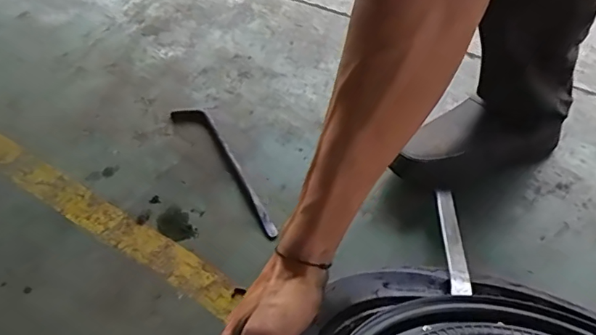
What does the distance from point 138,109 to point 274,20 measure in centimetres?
33.3

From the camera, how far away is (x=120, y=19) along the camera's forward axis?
94.8cm

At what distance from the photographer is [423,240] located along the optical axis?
2.076ft

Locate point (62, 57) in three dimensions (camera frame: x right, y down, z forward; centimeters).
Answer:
(-41.9, -19.5, 86.7)

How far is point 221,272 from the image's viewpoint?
1.956 ft

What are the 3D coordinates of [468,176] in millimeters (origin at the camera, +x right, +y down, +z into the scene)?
(218, 11, 639)

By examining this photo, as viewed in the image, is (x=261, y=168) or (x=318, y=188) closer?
(x=318, y=188)

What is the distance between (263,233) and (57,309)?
10.16 inches

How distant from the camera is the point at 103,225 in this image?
0.644 metres

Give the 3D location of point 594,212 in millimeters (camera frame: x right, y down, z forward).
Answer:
(379, 58, 644)

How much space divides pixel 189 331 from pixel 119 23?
640mm

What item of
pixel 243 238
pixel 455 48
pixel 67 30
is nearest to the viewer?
pixel 455 48

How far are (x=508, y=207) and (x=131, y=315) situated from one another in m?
0.490

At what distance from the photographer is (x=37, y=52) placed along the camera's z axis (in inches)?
34.82

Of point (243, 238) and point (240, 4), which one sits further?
point (240, 4)

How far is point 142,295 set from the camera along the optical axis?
0.577 m

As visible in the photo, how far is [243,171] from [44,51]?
0.474m

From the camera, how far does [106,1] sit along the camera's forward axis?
1.001 meters

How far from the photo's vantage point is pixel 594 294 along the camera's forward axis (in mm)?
570

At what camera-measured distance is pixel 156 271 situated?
1.964 feet

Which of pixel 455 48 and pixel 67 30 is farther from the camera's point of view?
pixel 67 30

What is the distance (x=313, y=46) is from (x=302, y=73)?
0.075 meters

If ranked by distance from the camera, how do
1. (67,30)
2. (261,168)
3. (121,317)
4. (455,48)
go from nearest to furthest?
1. (455,48)
2. (121,317)
3. (261,168)
4. (67,30)
